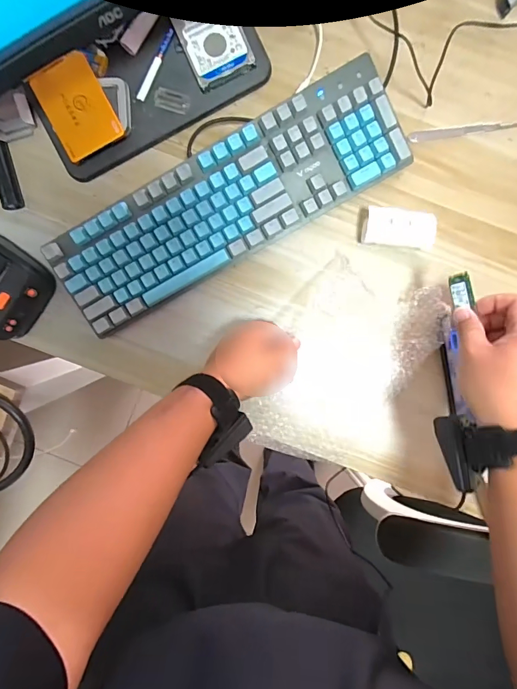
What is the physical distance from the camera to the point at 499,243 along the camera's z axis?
0.502 meters

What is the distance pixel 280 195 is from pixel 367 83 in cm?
14.8

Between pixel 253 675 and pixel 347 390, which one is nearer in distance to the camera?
pixel 253 675

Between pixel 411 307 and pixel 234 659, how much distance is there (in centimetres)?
39.1

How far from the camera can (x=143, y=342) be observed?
531 mm

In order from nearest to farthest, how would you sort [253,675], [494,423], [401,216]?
[253,675], [494,423], [401,216]

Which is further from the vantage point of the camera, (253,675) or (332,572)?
(332,572)

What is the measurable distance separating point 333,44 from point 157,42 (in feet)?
0.665

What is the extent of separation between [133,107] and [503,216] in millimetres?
458

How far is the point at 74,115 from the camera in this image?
0.459 metres

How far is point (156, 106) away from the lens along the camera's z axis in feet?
1.584

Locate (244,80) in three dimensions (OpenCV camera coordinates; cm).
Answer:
(-1.6, -30.7, 47.9)

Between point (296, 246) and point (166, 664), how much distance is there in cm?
42.4

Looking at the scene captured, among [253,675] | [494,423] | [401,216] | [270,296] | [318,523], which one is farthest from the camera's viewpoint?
[318,523]

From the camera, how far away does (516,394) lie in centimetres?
35.0

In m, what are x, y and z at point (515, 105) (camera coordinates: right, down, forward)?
(0.299, -0.278, 0.479)

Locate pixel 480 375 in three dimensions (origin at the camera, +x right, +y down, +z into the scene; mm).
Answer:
(198, 27, 368)

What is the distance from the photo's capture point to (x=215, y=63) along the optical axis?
469 millimetres

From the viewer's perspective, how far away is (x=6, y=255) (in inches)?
18.49

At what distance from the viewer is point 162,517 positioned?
34.5cm

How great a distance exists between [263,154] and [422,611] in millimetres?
589

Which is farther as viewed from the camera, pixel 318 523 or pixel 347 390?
pixel 318 523

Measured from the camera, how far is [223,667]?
29.3 cm
